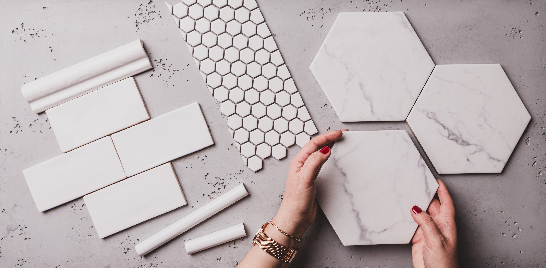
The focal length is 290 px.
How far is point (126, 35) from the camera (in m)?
0.451
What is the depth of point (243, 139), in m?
0.446
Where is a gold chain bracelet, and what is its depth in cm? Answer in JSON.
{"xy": [285, 232], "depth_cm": 41.4}
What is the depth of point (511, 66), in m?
0.463
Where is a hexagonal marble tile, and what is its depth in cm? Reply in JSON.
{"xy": [374, 187], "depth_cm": 43.7}
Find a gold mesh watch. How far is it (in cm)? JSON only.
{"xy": [273, 246], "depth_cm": 41.1}
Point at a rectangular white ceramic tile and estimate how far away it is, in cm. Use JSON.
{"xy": [86, 76], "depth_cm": 43.5}
